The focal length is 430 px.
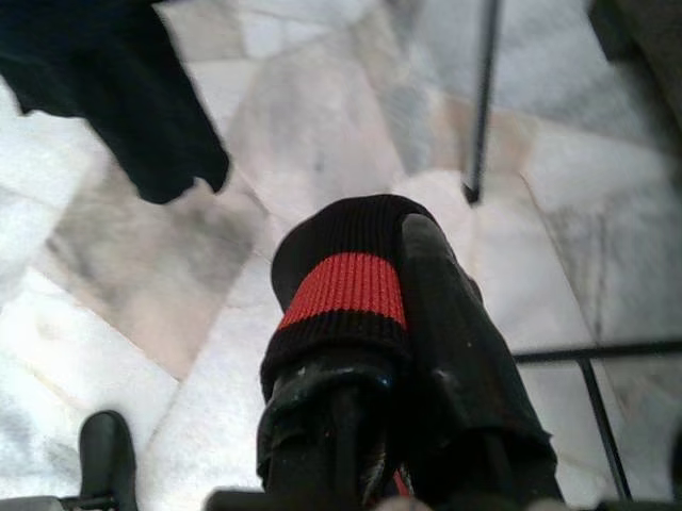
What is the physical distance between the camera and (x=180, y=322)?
0.67 metres

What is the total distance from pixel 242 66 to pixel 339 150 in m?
0.24

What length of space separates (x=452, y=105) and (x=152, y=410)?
70.5cm

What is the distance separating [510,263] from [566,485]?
0.34 meters

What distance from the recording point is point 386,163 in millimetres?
743

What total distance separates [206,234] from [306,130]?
0.25 metres

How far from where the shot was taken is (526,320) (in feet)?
2.26

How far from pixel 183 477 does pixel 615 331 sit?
700mm

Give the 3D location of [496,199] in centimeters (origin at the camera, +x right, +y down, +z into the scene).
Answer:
(26.8, -8.6, 73.3)

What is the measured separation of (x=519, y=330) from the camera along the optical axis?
686mm

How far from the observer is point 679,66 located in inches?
26.54

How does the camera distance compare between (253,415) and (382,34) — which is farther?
(382,34)

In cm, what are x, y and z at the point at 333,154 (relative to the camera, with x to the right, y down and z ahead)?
(-1.1, -16.4, 74.5)

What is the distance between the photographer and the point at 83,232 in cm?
70.3

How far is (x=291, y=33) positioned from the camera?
2.622 feet

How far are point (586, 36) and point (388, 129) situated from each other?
44.7 cm

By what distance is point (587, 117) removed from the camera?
2.583 feet

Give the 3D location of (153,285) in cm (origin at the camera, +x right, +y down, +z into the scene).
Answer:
(-29.5, 5.7, 68.3)

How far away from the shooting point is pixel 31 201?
0.72m
